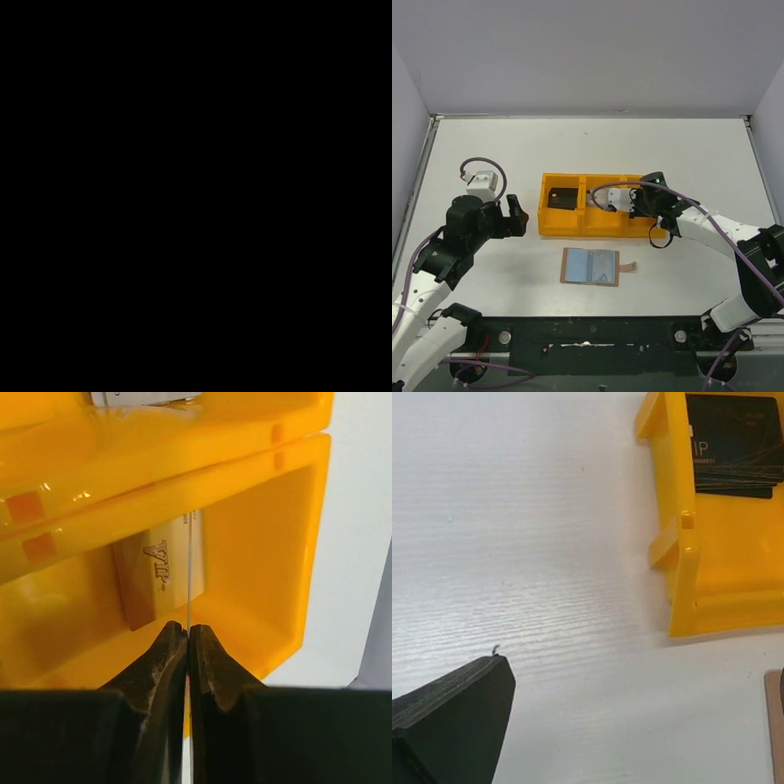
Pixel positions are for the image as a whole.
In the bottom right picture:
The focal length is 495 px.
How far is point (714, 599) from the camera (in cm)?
28.8
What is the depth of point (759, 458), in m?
0.346
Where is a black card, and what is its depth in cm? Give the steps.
Location: (735, 437)
Edges: (734, 397), (737, 466)
Size in the image = sqrt((737 - 734)^2 + (466 - 397)^2) = 69 px
Physical size ≈ 5.1 cm
Distance from the camera = focal length * physical size / size in the image = 495 * 5.1 / 69 = 36.6 cm
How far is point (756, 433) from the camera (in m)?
0.348
